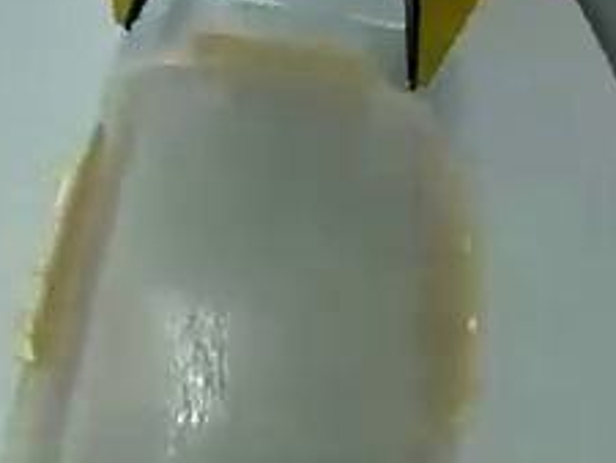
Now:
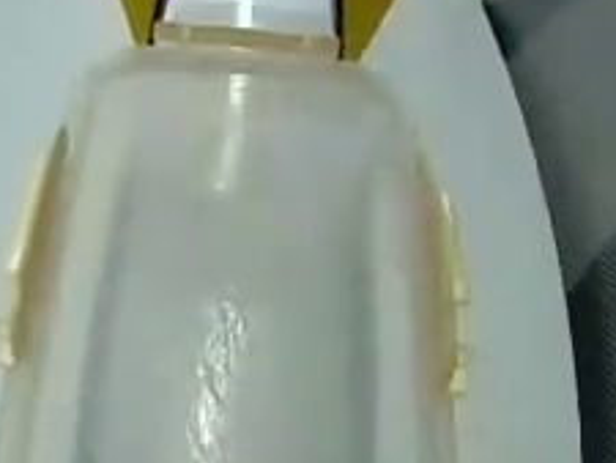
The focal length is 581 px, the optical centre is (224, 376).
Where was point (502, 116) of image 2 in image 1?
out of view
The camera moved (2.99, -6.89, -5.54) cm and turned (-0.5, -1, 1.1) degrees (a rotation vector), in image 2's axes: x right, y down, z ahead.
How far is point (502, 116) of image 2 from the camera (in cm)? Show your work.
Same point in image 1: out of view, so can't triangulate
Depth by eye ≈ 28.5 cm
